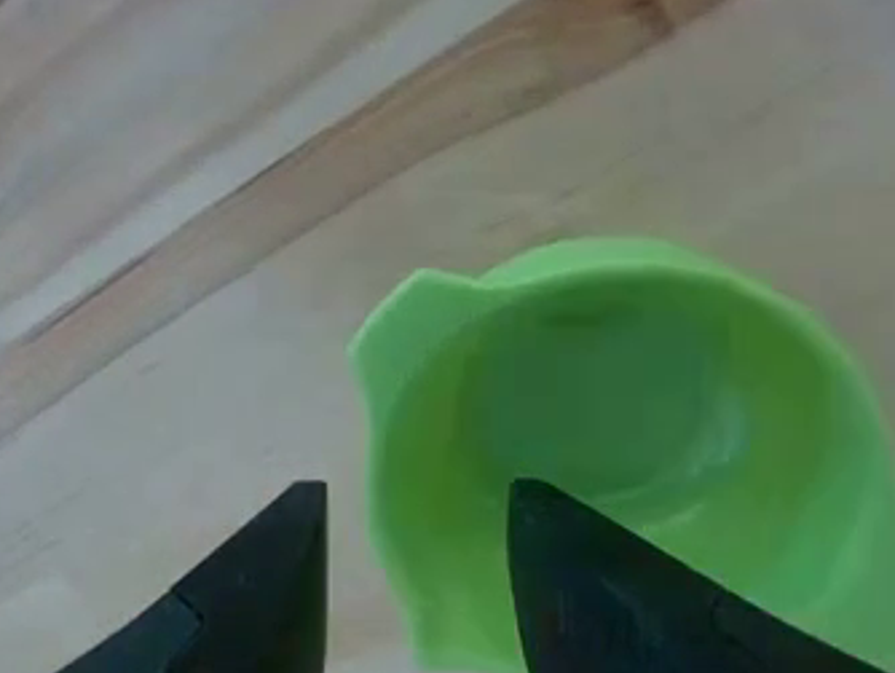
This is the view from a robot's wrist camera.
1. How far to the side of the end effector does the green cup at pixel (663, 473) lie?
right 3.9 centimetres
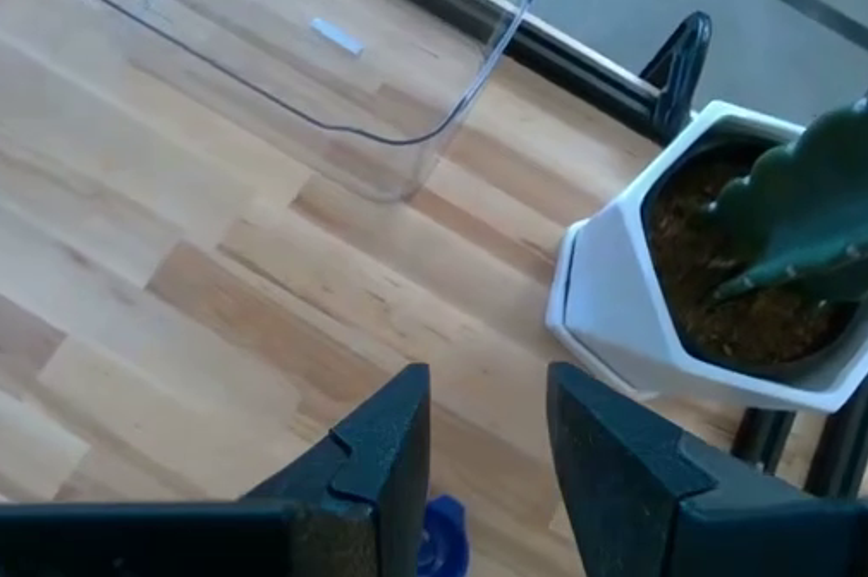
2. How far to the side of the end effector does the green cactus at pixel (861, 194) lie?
right 11.7 centimetres
